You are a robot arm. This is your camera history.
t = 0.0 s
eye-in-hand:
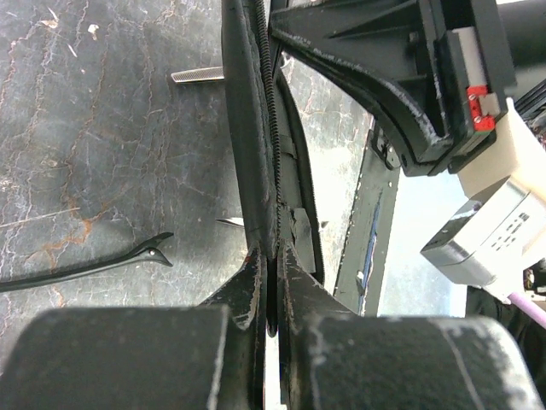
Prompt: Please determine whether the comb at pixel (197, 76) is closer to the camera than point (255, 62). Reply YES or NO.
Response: NO

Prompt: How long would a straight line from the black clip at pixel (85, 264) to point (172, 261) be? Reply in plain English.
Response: distance from the black clip at pixel (85, 264) to point (172, 261) is roughly 2.5 inches

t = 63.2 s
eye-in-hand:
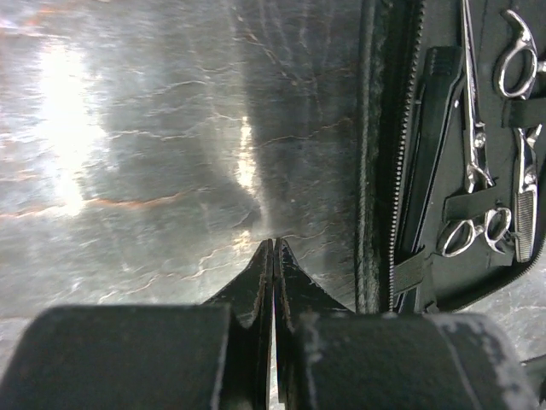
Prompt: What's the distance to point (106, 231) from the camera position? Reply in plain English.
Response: The scene depth at point (106, 231) is 5.4 inches.

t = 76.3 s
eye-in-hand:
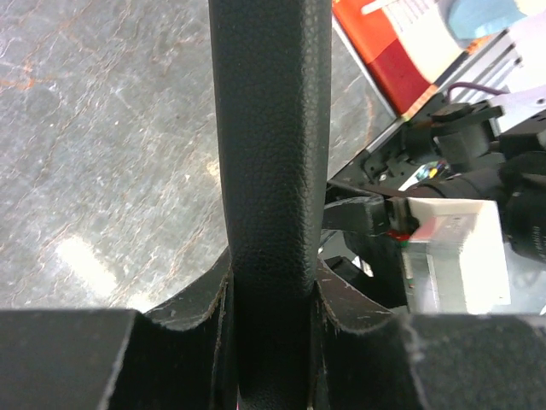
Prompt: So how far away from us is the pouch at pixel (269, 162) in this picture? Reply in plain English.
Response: From the lens, the pouch at pixel (269, 162) is about 3.3 inches away.

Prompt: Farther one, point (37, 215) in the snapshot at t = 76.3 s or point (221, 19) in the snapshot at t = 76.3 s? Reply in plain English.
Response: Ranking point (37, 215) in the snapshot at t = 76.3 s and point (221, 19) in the snapshot at t = 76.3 s by depth, the farther comes out as point (37, 215) in the snapshot at t = 76.3 s.

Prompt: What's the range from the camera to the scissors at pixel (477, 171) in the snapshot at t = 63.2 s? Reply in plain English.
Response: The scissors at pixel (477, 171) in the snapshot at t = 63.2 s appears at a camera distance of 7.9 inches.

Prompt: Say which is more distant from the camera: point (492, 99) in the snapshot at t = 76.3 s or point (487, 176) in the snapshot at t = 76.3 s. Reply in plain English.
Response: Between point (492, 99) in the snapshot at t = 76.3 s and point (487, 176) in the snapshot at t = 76.3 s, the one lying at greater depth is point (492, 99) in the snapshot at t = 76.3 s.

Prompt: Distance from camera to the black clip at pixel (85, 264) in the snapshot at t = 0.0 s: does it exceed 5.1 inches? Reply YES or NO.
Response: YES

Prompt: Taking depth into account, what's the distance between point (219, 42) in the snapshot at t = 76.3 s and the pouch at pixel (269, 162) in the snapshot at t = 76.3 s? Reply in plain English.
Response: In the real scene, point (219, 42) in the snapshot at t = 76.3 s and the pouch at pixel (269, 162) in the snapshot at t = 76.3 s are separated by 1.2 inches, point to point.

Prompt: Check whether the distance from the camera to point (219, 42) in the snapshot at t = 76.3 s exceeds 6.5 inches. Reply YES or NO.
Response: NO

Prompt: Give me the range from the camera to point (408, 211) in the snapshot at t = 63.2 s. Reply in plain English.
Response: The estimated depth of point (408, 211) in the snapshot at t = 63.2 s from the camera is 6.2 inches.

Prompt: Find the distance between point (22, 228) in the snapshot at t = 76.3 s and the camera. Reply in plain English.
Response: Measured from the camera, point (22, 228) in the snapshot at t = 76.3 s is 13.5 inches away.

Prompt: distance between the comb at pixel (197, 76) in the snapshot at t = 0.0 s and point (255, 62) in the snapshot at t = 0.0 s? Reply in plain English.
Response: The estimated distance from point (255, 62) in the snapshot at t = 0.0 s to the comb at pixel (197, 76) in the snapshot at t = 0.0 s is 6.4 inches.

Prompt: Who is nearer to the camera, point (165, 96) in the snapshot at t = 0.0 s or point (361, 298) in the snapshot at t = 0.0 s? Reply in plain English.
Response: Measured from the camera, the closer of point (165, 96) in the snapshot at t = 0.0 s and point (361, 298) in the snapshot at t = 0.0 s is point (165, 96) in the snapshot at t = 0.0 s.

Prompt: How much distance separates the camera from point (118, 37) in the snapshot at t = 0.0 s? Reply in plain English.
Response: Point (118, 37) in the snapshot at t = 0.0 s appears at a camera distance of 9.4 inches.

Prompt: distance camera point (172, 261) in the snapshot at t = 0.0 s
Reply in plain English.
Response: The estimated depth of point (172, 261) in the snapshot at t = 0.0 s from the camera is 10.3 inches.

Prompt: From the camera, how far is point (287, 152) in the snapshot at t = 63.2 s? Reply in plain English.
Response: The camera is separated from point (287, 152) in the snapshot at t = 63.2 s by 6.0 inches.

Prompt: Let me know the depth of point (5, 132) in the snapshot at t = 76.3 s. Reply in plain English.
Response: The picture puts point (5, 132) in the snapshot at t = 76.3 s at a depth of 13.2 inches.

